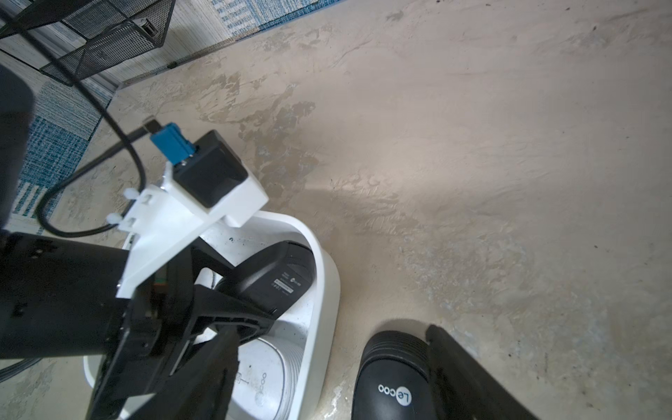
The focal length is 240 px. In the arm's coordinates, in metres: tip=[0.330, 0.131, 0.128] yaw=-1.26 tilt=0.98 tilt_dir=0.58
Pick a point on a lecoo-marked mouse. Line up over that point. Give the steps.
Lecoo-marked mouse: pixel (393, 375)
Where the gripper would land: (381, 339)
Error right in the image ≈ 0.007 m
Error up in the image ≈ -0.019 m
Image right, in the arm's axes = (cos(yaw), sin(yaw)) = (cos(-1.26), sin(-1.26)) = (0.306, -0.952)
Image up, in the arm's axes = (-sin(yaw), cos(yaw)) = (0.952, 0.306)
Move = error right × image right + error up × image up = 0.007 × (0.306, -0.952) + (-0.019) × (0.952, 0.306) = (-0.016, -0.012) m
New position = tip + move = (0.330, 0.131) + (-0.016, -0.012) = (0.314, 0.119) m
Distance to move = √((-0.016)² + (-0.012)²) = 0.02000 m
Lined up to begin with (within 0.02 m)? 0.02000 ≥ 0.02, so no
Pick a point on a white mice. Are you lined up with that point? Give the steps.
White mice: pixel (269, 363)
Where the gripper would land: (381, 339)
Error right in the image ≈ -0.088 m
Error up in the image ≈ -0.017 m
Image right, in the arm's axes = (cos(yaw), sin(yaw)) = (cos(-1.26), sin(-1.26)) = (0.306, -0.952)
Image up, in the arm's axes = (-sin(yaw), cos(yaw)) = (0.952, 0.306)
Move = error right × image right + error up × image up = -0.088 × (0.306, -0.952) + (-0.017) × (0.952, 0.306) = (-0.043, 0.079) m
New position = tip + move = (0.330, 0.131) + (-0.043, 0.079) = (0.287, 0.210) m
Distance to move = √((-0.043)² + 0.079²) = 0.090 m
Lined up (within 0.02 m)? 0.090 ≥ 0.02, so no
